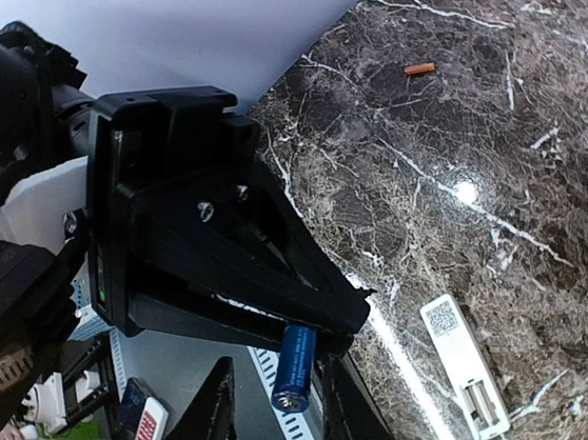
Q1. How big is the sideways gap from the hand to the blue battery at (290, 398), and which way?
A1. right: 0.3cm

